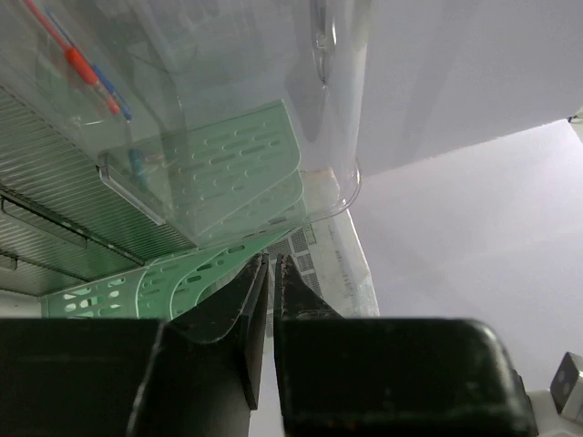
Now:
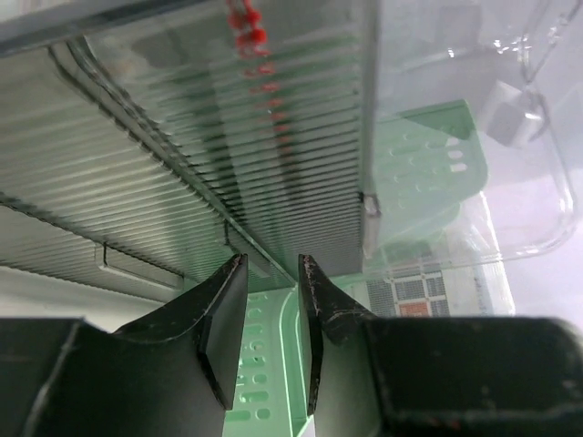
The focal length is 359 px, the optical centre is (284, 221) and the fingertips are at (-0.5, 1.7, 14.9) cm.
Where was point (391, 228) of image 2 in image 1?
[226, 209]
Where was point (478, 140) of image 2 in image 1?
[292, 130]
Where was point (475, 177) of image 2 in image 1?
[290, 158]
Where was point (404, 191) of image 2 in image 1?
[235, 178]
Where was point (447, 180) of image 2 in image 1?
[269, 164]
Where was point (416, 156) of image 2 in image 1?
[245, 148]
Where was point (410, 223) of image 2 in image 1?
[240, 204]
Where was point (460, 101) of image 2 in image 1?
[278, 101]
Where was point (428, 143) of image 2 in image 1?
[254, 136]
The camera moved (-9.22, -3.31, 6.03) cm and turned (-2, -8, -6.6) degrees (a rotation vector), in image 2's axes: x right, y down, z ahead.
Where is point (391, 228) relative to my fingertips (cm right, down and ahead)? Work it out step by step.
Match in image 1: (226, 209)
Lens distortion: small
Corrected for the turn = (226, 209) rotated by (2, 8, 6.6) degrees = (279, 193)
Disparity in x = 279 - 391 = -112 px
Pixels from centre = 279 - 284 = -5 px
Depth = (focal length * move right - pixels from centre * move ahead) / disparity = (359 * (-9.22) - (-5) * 6.03) / (-112) = (-3309.98 - (-30.15)) / (-112) = -3279.83 / (-112) = 29.3 cm
Right of the camera = (x - centre x) * depth / focal length = (391 - 284) * 29.3 / 359 = 8.7 cm
Down from the camera = (y - centre y) * depth / focal length = (228 - 221) * 29.3 / 359 = 0.6 cm
From the fingertips = (right, down, depth) - fingertips = (8.7, 0.6, 29.3) - (-0.5, 1.7, 14.9) = (9.2, -1.1, 14.4) cm
Between the fingers? no
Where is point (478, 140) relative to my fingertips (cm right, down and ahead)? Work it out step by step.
Match in image 1: (292, 130)
Lens distortion: small
Corrected for the turn = (292, 130) rotated by (2, 8, 6.6) degrees = (354, 120)
Disparity in x = 354 - 478 = -124 px
Pixels from centre = 354 - 284 = 70 px
Depth = (focal length * move right - pixels from centre * move ahead) / disparity = (359 * (-9.22) - 70 * 6.03) / (-124) = (-3309.98 - 422.1) / (-124) = -3732.08 / (-124) = 30.1 cm
Right of the camera ~ 16.5 cm
Down from the camera ~ -6.9 cm
From the fingertips = (right, down, depth) - fingertips = (16.5, -6.9, 30.1) - (-0.5, 1.7, 14.9) = (17.0, -8.6, 15.2) cm
Between the fingers? no
